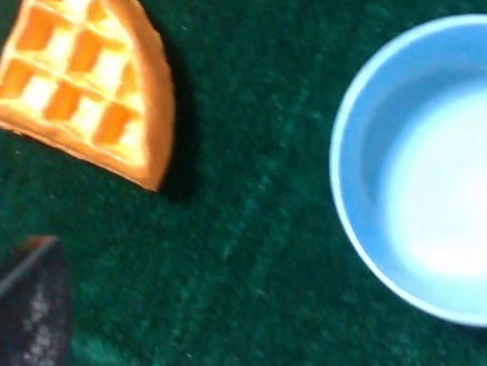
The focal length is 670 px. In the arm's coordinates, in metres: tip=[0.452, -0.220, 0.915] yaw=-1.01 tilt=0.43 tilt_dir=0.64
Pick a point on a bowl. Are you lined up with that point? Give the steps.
Bowl: at (339, 161)
Going straight down, the gripper lands at: (324, 193)
Error right in the picture ≈ 0.007 m
Error up in the picture ≈ 0.016 m
Picture right, in the arm's axes = (cos(yaw), sin(yaw)) = (cos(-1.01), sin(-1.01)) = (0.532, -0.847)
Picture up, in the arm's axes = (-sin(yaw), cos(yaw)) = (0.847, 0.532)
Move = error right × picture right + error up × picture up = 0.007 × (0.532, -0.847) + 0.016 × (0.847, 0.532) = (0.017, 0.003) m
Target = tip + move = (0.452, -0.220) + (0.017, 0.003) = (0.469, -0.217) m
Distance to move = √(0.017² + 0.003²) = 0.017 m
Lined up (within 0.02 m)? 0.017 < 0.02, so yes
